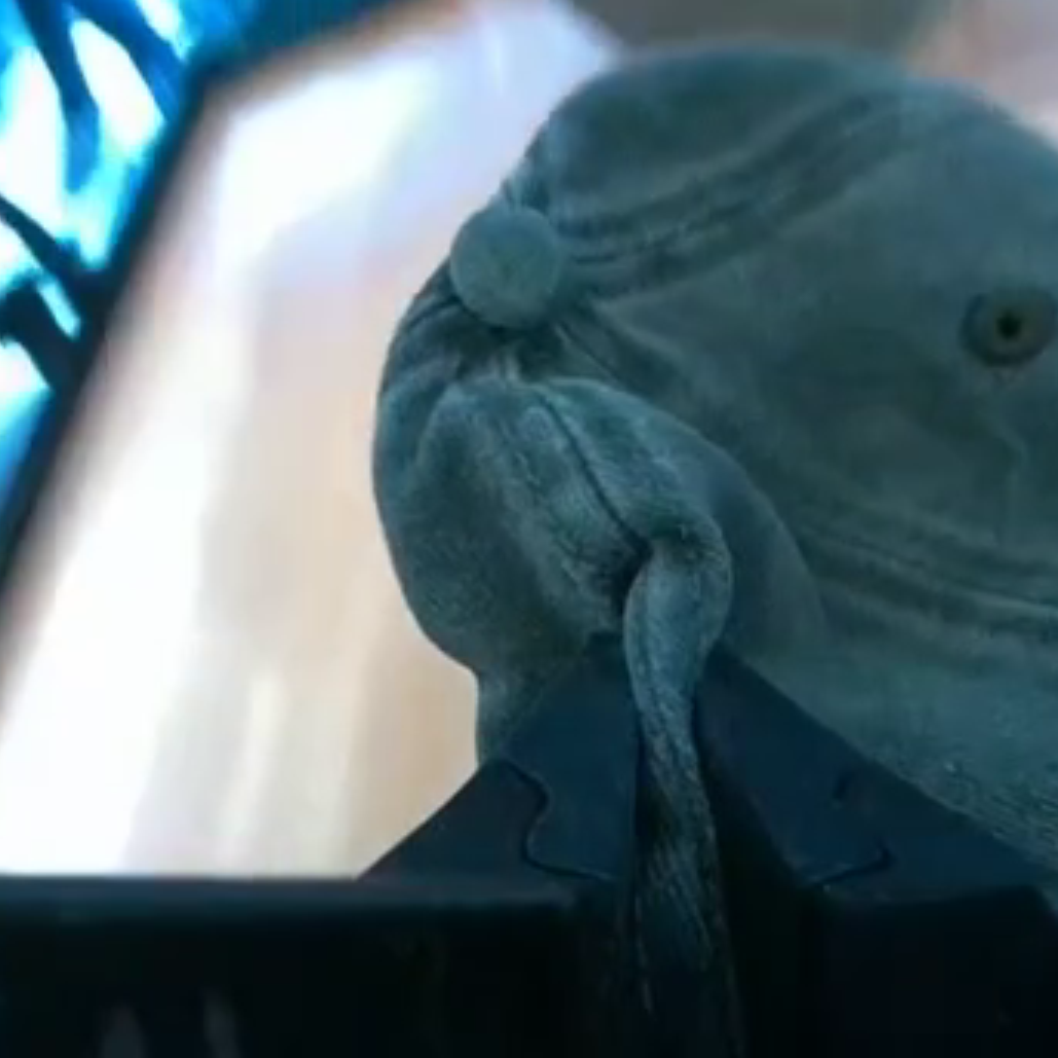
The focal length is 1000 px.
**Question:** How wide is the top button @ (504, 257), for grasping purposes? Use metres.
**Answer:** About 0.014 m across.

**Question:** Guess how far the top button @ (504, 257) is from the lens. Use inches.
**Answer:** Close to 5.0 in.

